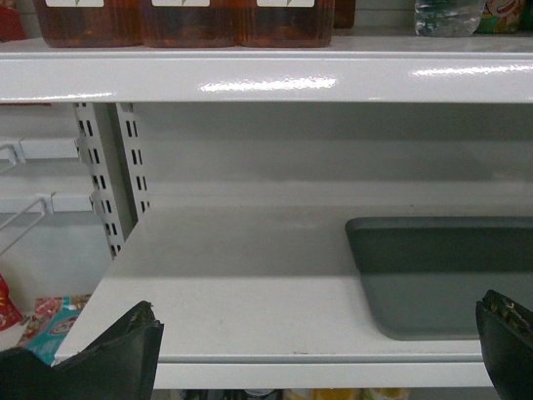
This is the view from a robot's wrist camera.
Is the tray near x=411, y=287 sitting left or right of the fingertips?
right
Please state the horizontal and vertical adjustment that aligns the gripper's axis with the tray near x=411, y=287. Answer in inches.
right 6.1, then down 10.1
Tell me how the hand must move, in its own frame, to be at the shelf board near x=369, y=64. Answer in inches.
right 1.8, then up 1.1, then forward 7.4
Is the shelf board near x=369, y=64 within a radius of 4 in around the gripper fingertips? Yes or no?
no
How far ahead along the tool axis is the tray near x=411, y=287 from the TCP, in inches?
12.2
